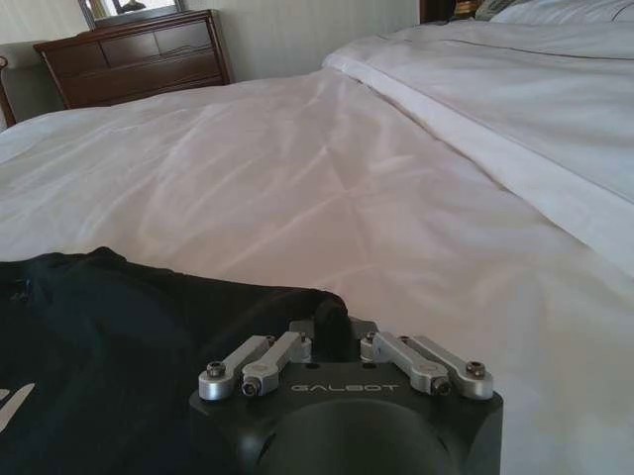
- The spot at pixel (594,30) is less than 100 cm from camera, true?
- yes
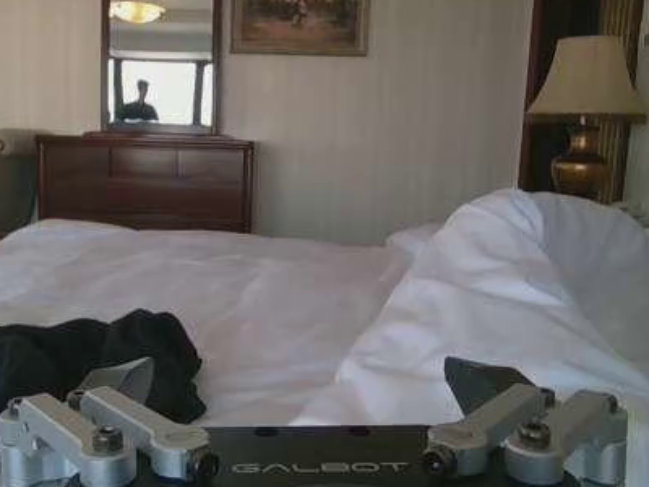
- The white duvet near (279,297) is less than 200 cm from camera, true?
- yes
